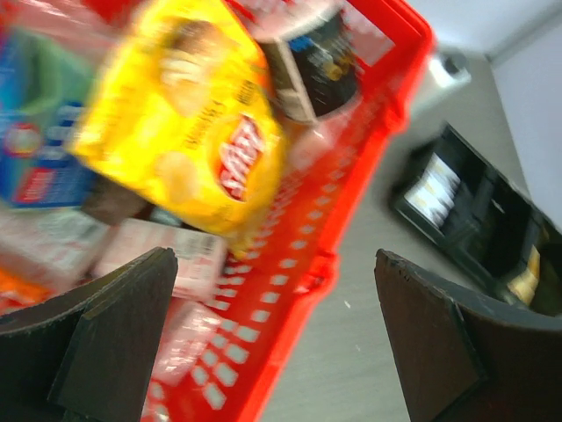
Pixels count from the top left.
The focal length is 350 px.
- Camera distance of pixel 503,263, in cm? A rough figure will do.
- 59 cm
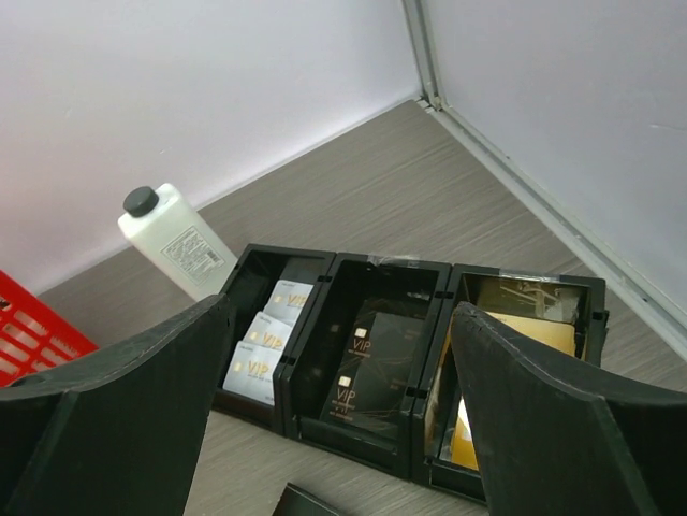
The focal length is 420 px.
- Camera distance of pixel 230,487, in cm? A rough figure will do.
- 40 cm
